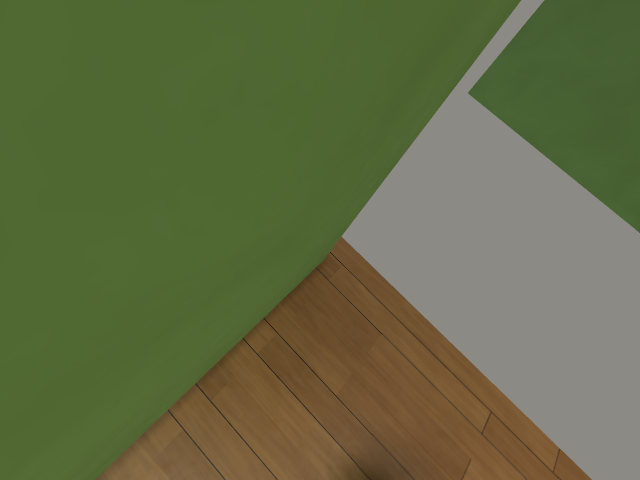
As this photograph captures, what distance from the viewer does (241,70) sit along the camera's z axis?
104mm

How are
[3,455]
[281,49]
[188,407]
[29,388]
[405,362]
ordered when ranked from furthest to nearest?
1. [405,362]
2. [188,407]
3. [3,455]
4. [29,388]
5. [281,49]

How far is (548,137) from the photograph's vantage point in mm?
2305

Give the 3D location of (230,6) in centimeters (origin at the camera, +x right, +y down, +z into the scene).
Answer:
(-2.9, -7.5, 8.3)

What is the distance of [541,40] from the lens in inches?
77.87

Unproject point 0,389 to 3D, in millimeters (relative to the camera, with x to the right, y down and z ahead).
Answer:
(-173, 81, 140)

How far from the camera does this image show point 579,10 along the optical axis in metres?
1.774

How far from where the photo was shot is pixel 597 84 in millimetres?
1923

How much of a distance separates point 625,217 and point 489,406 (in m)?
2.281

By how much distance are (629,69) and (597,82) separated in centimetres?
15.5

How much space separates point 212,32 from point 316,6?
0.051 metres

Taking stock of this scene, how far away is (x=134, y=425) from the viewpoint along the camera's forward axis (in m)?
0.654

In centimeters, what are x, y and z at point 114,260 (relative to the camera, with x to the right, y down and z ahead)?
(-10.5, 1.0, 13.2)

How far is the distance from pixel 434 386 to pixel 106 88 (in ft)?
5.448

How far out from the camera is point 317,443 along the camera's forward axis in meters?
1.147

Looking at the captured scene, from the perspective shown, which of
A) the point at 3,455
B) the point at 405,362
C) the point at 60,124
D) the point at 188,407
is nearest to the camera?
the point at 60,124

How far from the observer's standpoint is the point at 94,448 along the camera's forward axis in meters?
0.476

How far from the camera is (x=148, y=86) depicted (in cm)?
8.2

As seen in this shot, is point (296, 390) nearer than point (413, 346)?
Yes

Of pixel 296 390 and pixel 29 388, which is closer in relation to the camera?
pixel 29 388

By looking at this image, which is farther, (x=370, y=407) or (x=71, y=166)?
(x=370, y=407)

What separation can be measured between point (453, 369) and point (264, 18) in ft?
5.634

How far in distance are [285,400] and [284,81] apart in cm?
133.9
